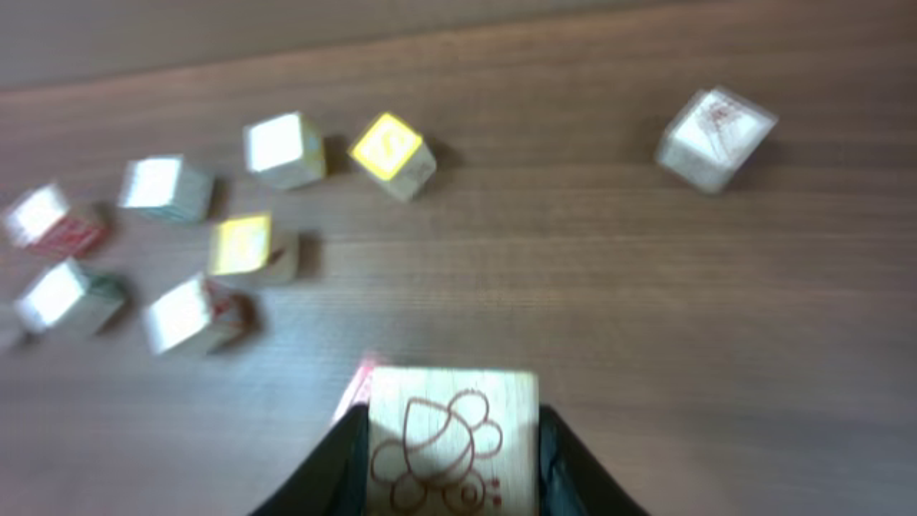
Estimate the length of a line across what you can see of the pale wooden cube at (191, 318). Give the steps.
True size ≈ 4.2 cm
Endpoints: (175, 288), (210, 352)
Size in the image = √((210 − 175)² + (352 − 288)²) = 73 px
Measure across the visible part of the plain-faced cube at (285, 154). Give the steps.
True size ≈ 4.1 cm
Endpoints: (276, 118), (293, 187)
Size in the image = √((293 − 276)² + (187 − 118)²) = 71 px
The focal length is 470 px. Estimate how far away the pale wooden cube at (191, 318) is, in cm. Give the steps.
Distance = focal length × true size ÷ size in the image = 470 × 4.2 ÷ 73 = 27.0 cm
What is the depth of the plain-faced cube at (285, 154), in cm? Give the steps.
Distance = focal length × true size ÷ size in the image = 470 × 4.1 ÷ 71 = 27.1 cm
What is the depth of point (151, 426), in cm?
26.9
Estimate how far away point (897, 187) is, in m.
0.22
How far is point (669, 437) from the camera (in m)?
0.21
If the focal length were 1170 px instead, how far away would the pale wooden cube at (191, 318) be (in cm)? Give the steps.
Distance = focal length × true size ÷ size in the image = 1170 × 4.2 ÷ 73 = 67.3 cm
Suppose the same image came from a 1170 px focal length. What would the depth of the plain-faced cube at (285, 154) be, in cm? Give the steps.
Distance = focal length × true size ÷ size in the image = 1170 × 4.1 ÷ 71 = 67.6 cm
